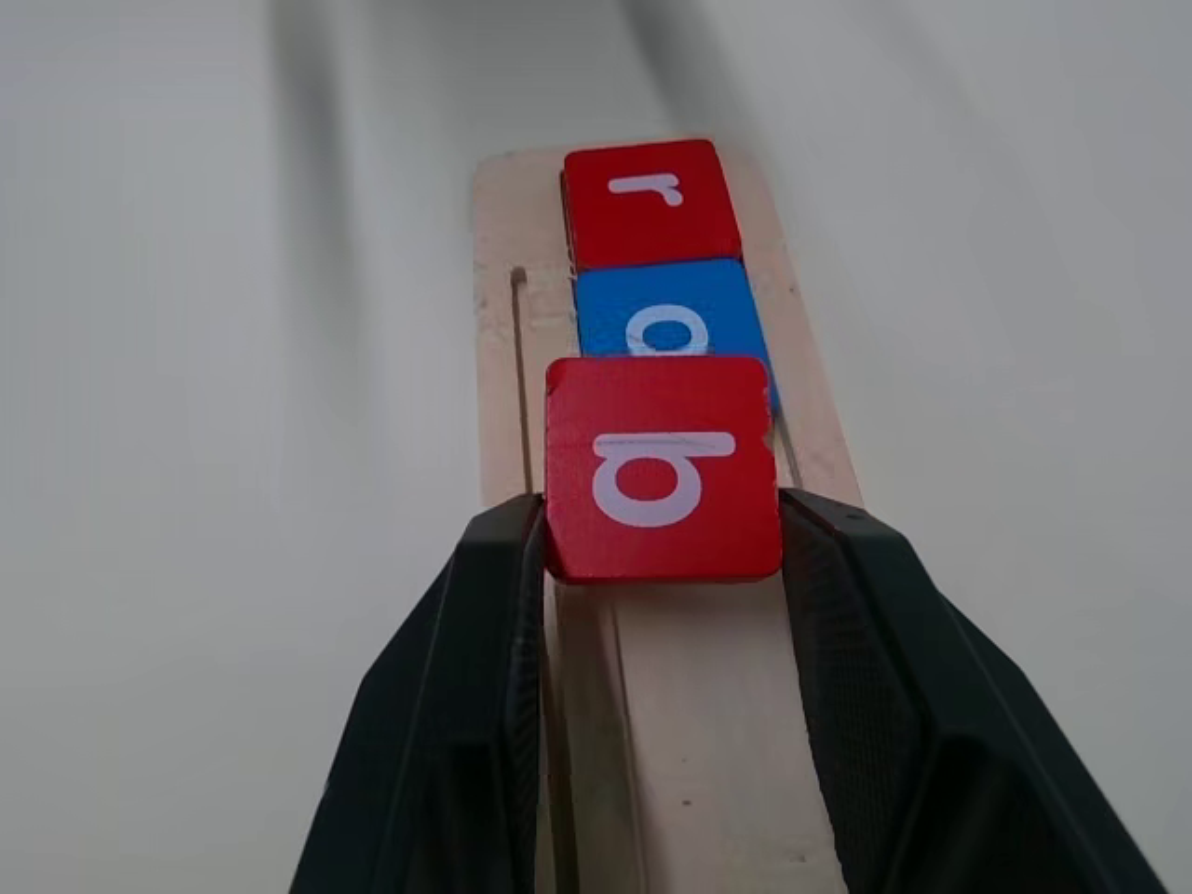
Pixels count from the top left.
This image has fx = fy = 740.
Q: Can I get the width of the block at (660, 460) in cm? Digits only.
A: 3.0
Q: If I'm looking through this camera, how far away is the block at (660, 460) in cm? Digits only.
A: 9.7
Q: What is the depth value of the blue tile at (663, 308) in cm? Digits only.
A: 12.8
